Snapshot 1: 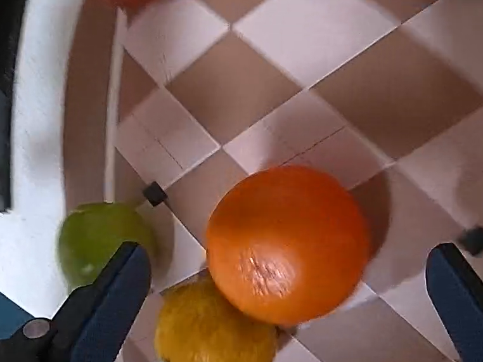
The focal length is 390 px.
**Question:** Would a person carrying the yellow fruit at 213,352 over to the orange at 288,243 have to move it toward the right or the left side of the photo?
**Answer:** right

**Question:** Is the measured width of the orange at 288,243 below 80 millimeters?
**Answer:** yes

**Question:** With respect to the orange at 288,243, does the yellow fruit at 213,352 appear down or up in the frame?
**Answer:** down

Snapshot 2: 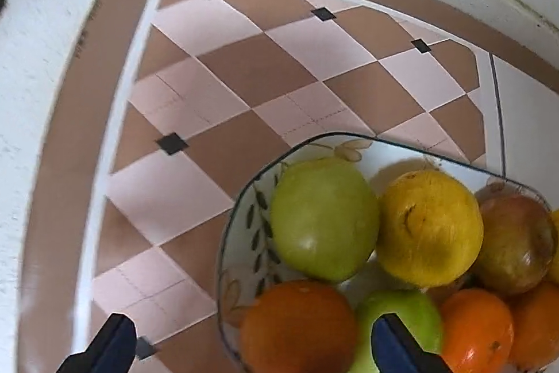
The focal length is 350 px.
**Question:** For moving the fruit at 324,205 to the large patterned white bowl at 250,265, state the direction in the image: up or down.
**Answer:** down

